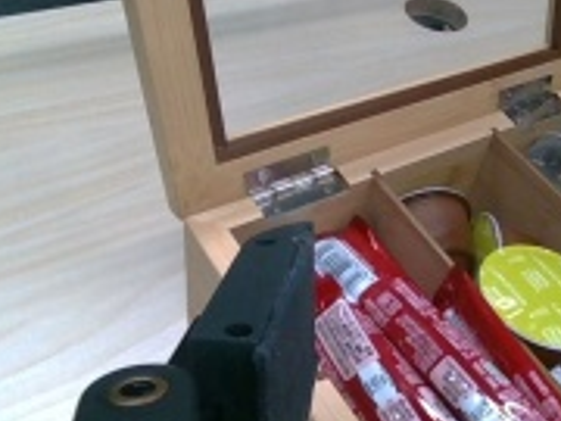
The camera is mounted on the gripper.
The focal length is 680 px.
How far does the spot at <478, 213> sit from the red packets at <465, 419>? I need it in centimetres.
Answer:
approx 13.3 centimetres
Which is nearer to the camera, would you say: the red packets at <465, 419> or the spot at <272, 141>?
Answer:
Should be the red packets at <465, 419>.
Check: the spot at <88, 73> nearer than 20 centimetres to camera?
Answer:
nope
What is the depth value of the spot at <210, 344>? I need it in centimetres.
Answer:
Close to 7.7 centimetres.
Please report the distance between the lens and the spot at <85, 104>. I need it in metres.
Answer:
Depth: 0.408 metres.
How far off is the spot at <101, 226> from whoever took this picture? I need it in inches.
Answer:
That's 13.7 inches.
